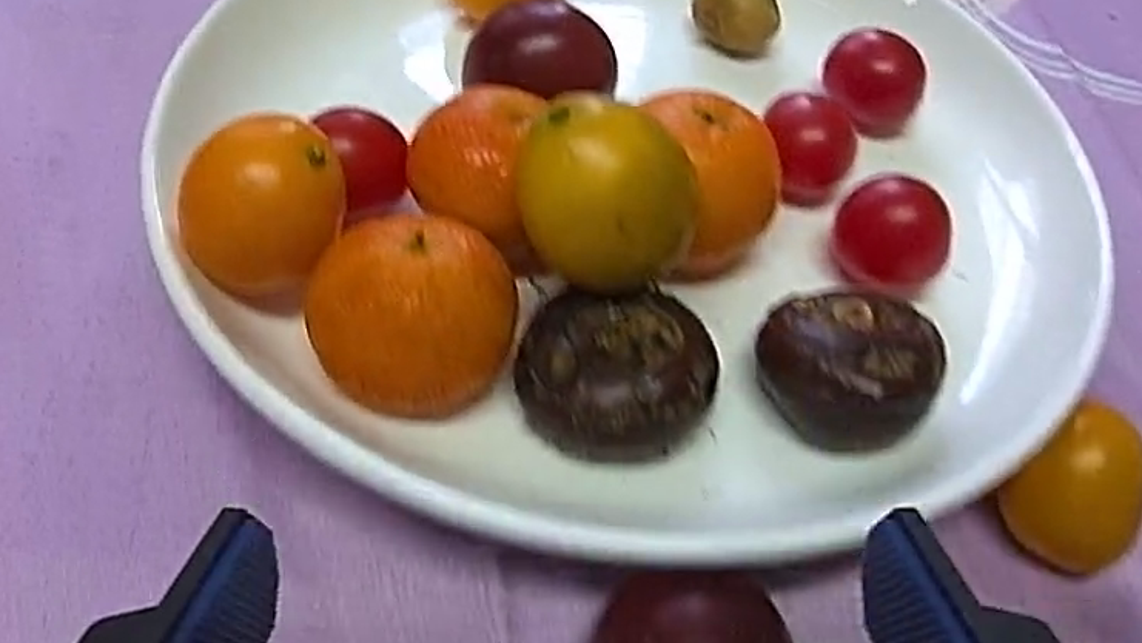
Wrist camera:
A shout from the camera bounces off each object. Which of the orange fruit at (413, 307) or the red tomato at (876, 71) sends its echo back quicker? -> The orange fruit.
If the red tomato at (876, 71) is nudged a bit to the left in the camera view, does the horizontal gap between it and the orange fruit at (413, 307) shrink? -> Yes.
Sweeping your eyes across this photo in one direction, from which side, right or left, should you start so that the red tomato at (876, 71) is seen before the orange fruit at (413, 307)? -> Right.
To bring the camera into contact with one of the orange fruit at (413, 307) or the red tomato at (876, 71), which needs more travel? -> The red tomato.
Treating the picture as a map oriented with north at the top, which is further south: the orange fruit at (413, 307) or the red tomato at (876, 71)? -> The orange fruit.
